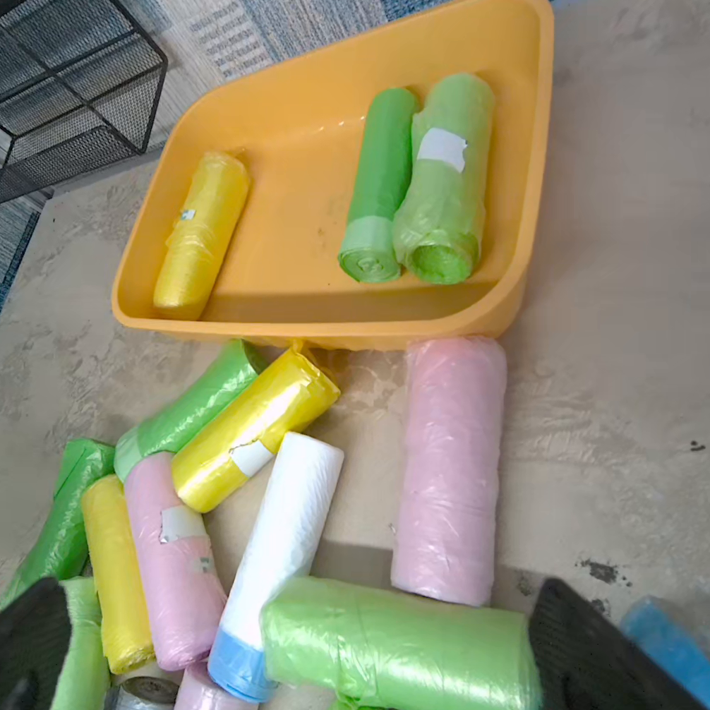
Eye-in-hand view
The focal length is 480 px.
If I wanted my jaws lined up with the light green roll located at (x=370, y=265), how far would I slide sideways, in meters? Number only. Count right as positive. 0.050
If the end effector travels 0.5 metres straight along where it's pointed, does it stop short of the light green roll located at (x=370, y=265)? No.
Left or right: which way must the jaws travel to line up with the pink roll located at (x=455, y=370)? right
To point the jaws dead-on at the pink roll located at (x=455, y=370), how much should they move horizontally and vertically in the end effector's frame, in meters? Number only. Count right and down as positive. 0.088, 0.045
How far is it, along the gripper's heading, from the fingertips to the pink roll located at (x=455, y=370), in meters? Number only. 0.175
